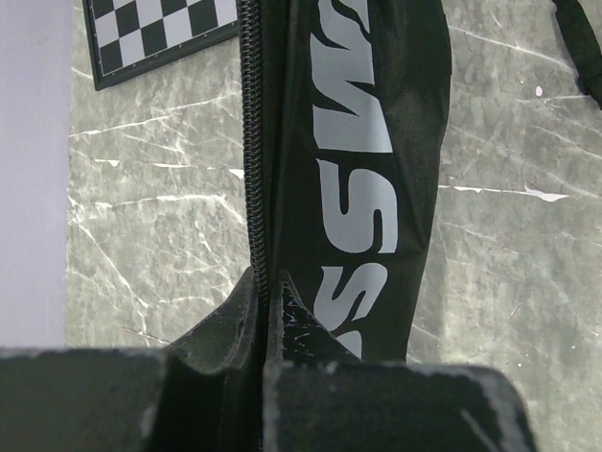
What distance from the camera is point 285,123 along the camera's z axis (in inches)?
5.06

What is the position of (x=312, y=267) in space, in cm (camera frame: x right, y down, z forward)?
(0.4, 1.6, 16.2)

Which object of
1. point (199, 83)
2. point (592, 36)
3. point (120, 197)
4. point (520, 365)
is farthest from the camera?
point (120, 197)

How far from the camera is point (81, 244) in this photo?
1.888 ft

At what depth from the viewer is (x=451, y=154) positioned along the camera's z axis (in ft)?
1.24

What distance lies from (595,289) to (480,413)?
385 millimetres

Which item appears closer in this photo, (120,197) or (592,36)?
(592,36)

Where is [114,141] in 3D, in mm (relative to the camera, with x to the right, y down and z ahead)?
(-247, -112, 538)

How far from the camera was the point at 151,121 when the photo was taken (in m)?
0.51

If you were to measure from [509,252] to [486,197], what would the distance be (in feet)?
0.17

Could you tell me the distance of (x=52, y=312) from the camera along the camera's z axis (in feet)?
1.93

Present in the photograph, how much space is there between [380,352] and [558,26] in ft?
0.99

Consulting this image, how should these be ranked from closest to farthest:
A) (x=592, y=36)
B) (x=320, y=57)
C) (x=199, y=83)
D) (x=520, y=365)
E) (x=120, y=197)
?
(x=320, y=57) < (x=592, y=36) < (x=520, y=365) < (x=199, y=83) < (x=120, y=197)

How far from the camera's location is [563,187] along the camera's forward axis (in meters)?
0.35

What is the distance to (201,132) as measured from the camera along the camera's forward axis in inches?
19.02

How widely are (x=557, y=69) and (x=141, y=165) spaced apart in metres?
0.46

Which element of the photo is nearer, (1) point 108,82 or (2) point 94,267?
(1) point 108,82

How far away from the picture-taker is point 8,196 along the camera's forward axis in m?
0.51

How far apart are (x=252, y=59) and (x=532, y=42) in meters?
0.34

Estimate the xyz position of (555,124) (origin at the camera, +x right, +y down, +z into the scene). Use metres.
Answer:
(0.210, -0.084, 0.345)

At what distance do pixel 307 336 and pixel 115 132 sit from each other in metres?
0.54

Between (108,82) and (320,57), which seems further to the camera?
(108,82)

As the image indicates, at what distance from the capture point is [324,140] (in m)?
0.16
